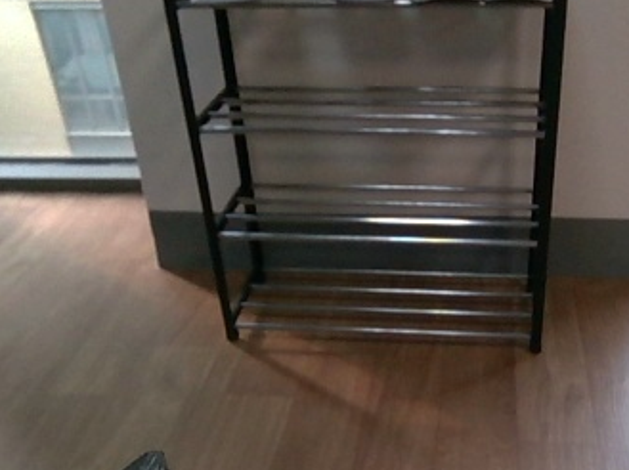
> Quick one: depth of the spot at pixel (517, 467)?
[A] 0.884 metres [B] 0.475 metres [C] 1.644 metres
[A]
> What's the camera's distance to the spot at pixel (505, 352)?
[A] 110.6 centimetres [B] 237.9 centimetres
[A]
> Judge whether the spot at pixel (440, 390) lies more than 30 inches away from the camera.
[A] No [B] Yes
[B]
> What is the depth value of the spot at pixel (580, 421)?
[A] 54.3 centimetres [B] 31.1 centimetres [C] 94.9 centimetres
[C]
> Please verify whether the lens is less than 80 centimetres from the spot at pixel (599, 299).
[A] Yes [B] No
[B]
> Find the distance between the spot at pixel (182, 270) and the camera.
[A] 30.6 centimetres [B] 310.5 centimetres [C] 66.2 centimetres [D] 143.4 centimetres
[D]
